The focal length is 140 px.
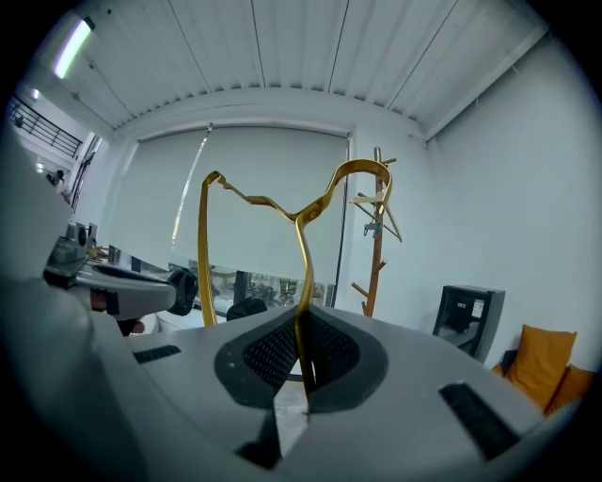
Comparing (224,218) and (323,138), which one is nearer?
(224,218)

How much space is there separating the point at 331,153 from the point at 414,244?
4.109 ft

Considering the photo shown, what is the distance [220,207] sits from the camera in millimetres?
1284

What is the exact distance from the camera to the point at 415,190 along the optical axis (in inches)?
47.30

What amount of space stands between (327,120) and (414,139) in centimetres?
110.7

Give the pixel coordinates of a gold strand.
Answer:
(304,253)

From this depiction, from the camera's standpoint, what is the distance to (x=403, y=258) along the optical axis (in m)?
1.118

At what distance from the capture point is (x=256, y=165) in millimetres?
1349

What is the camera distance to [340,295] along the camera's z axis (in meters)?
1.160

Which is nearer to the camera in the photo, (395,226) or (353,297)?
(395,226)

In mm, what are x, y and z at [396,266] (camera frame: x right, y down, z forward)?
(797, 262, 1106)

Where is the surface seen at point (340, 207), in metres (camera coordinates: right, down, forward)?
(0.340, -0.288, 1.353)

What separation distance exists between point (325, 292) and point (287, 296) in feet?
1.400

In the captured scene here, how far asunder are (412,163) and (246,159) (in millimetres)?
1813

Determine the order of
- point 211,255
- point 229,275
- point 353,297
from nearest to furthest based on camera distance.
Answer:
point 353,297 < point 211,255 < point 229,275

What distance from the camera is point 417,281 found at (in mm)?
1103

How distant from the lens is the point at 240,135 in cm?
137.8

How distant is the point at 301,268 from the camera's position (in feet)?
4.152
